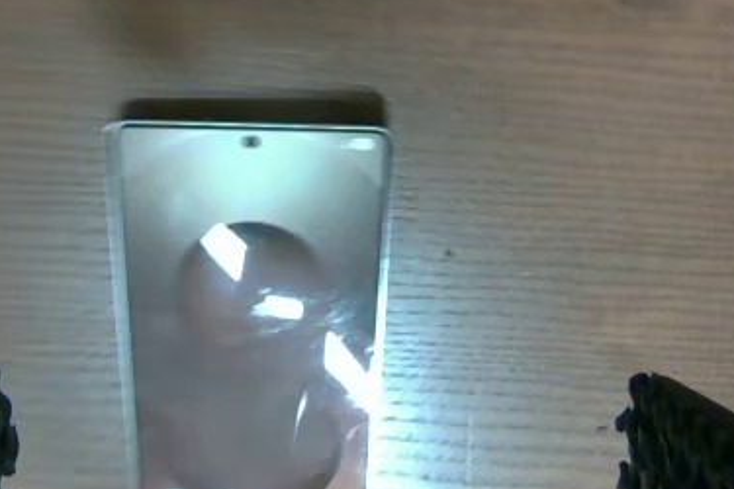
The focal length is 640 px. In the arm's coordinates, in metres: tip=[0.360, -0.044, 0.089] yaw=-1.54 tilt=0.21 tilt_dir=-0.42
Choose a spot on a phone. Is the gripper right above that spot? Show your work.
Phone: pixel (243, 200)
Going straight down, the gripper lands at: (297, 215)
Offset right in the picture ≈ -0.015 m
Offset up in the picture ≈ 0.005 m
Picture right, in the arm's axes = (cos(yaw), sin(yaw)) = (cos(-1.54), sin(-1.54)) = (0.031, -1.000)
Picture up, in the arm's axes = (-sin(yaw), cos(yaw)) = (1.000, 0.031)
Move = offset right * picture right + offset up * picture up = -0.015 * (0.031, -1.000) + 0.005 * (1.000, 0.031) = (0.005, 0.015) m
Goal = tip + move = (0.360, -0.044) + (0.005, 0.015) = (0.365, -0.029) m
Distance to move = sqrt(0.005^2 + 0.015^2) = 0.016 m
Lined up (within 0.02 m)? 0.016 < 0.02, so yes
